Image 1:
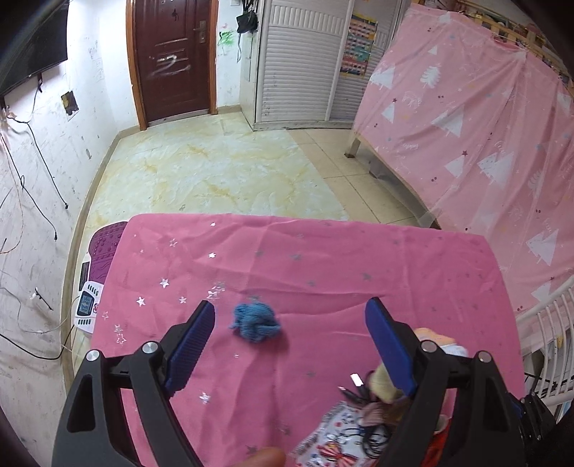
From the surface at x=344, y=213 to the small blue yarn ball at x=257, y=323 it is 128.4 cm.
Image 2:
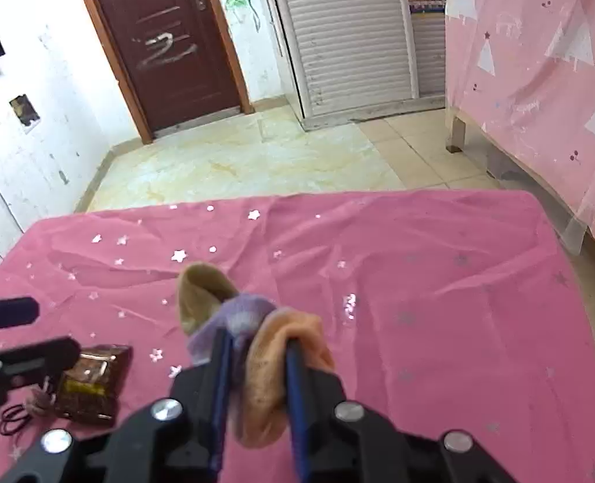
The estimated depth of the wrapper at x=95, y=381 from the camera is 18.1 cm.
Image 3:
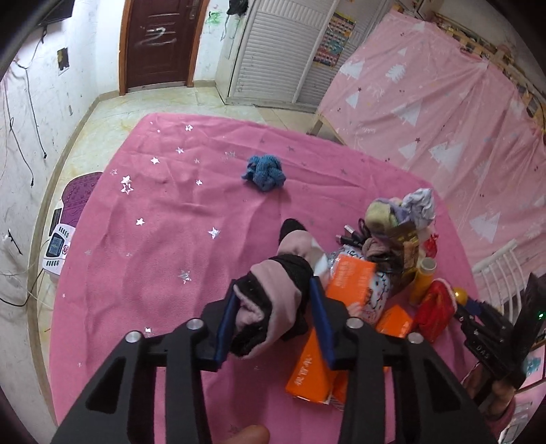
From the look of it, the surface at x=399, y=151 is 114.2 cm from the camera.
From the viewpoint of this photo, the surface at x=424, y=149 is 99.6 cm away.
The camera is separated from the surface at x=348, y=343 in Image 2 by 19.8 cm.
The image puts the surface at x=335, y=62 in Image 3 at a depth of 168.7 cm.
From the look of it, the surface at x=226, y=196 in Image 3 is 18.6 cm from the camera.
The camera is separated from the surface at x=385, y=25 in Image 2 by 178.9 cm.
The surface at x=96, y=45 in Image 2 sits 203.3 cm from the camera.
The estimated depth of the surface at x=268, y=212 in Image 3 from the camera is 19.1 cm.
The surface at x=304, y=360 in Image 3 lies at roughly 9.8 cm from the camera.
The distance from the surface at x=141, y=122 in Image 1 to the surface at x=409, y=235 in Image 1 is 267.2 cm.
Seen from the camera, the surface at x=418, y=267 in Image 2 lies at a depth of 23.1 cm.
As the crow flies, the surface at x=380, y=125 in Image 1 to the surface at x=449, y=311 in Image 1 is 152.2 cm.
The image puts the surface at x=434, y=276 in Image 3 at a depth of 21.9 cm.
